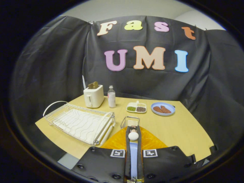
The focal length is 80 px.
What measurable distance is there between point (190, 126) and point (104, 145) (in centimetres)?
56.0

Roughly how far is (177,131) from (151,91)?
2.050 ft

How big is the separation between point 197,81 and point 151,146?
3.507 feet

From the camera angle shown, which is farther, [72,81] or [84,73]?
[84,73]

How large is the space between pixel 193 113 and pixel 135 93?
2.808 ft

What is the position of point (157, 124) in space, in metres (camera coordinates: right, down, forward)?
(0.213, 0.234, 0.437)

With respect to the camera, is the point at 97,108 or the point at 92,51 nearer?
the point at 97,108

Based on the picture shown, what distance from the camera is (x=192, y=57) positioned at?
0.638 m

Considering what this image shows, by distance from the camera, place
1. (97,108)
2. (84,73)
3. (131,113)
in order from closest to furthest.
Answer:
1. (131,113)
2. (97,108)
3. (84,73)

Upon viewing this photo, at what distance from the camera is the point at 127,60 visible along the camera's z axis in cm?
89.9

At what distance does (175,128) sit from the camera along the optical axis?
1.228ft

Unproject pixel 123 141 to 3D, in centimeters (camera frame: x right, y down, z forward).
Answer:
(-0.1, 7.4, 9.1)

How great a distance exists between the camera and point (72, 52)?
84.1 centimetres

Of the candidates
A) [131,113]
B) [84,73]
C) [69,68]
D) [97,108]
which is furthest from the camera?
[84,73]

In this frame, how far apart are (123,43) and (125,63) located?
0.296 m

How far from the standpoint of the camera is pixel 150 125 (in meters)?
0.445

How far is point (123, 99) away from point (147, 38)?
864 mm

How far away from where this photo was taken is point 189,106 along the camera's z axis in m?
0.760

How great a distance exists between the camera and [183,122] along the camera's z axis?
40.3cm

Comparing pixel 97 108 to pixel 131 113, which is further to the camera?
pixel 97 108

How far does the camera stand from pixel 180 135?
30.7 cm

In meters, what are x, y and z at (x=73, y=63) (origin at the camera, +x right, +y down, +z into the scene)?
(-0.660, -0.426, 0.922)

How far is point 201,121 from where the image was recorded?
0.595 meters
